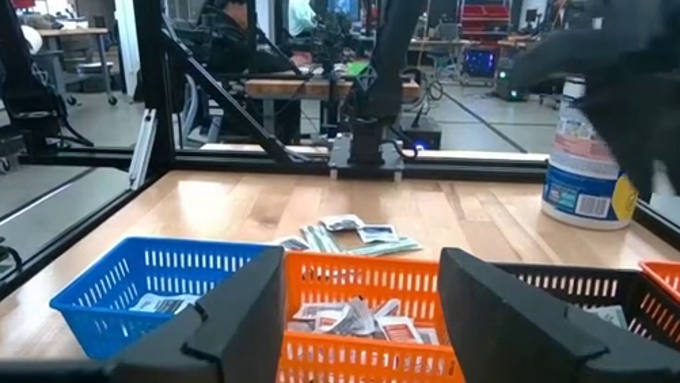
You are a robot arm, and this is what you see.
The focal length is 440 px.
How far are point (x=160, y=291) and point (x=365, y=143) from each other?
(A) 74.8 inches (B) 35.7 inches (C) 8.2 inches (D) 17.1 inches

D

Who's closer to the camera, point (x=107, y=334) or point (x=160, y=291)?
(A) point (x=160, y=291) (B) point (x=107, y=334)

B

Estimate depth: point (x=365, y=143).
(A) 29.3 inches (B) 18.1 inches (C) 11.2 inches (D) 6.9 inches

A

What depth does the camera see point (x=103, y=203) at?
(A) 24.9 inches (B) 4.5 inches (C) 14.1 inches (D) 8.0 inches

A

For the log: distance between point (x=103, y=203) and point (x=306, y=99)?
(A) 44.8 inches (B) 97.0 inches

A

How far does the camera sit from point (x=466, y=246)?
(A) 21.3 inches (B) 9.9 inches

A

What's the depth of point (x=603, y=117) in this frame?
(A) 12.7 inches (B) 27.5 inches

A

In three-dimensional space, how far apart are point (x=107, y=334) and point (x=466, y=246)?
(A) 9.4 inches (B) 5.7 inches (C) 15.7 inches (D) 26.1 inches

C

